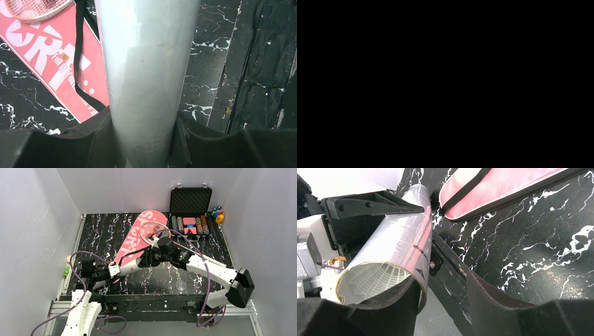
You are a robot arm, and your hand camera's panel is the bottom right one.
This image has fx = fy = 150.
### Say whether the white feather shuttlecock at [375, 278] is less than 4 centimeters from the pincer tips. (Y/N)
N

